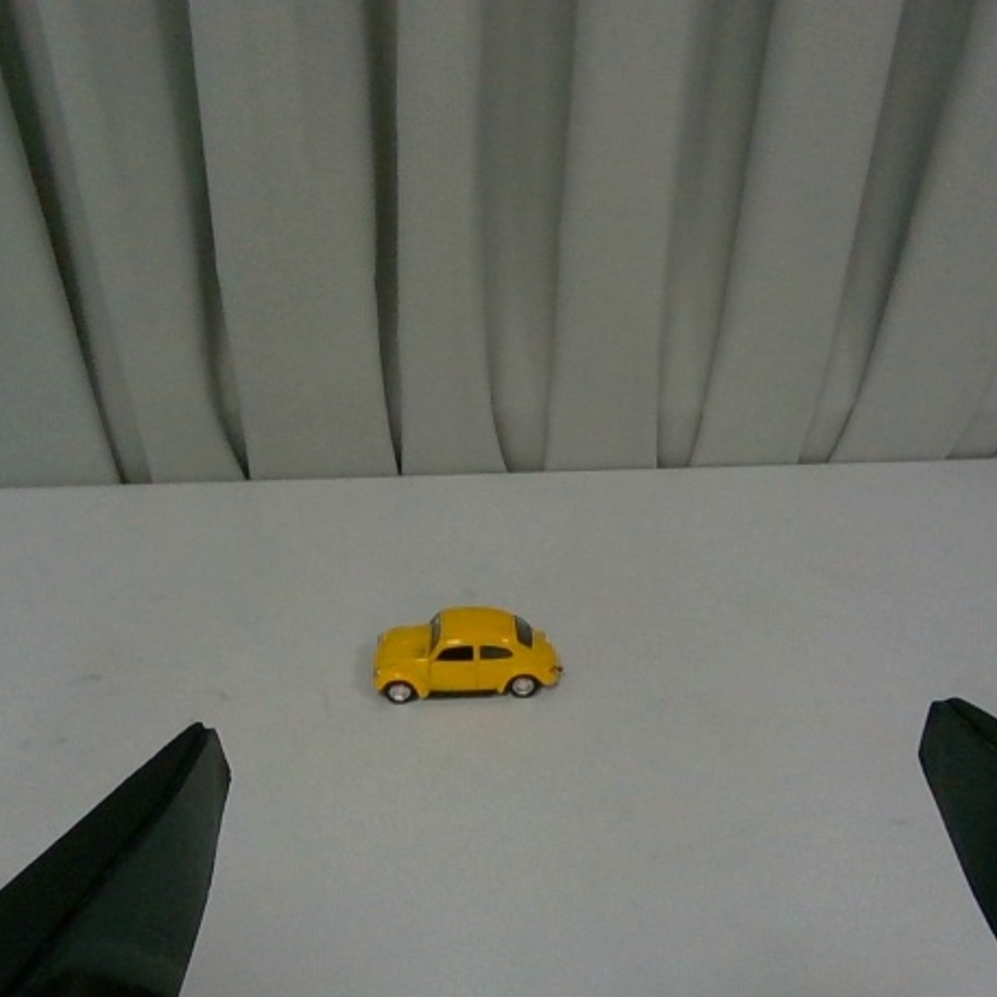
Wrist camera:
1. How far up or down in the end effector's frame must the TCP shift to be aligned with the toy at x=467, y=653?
down 22.1 centimetres
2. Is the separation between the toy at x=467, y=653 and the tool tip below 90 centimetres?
yes
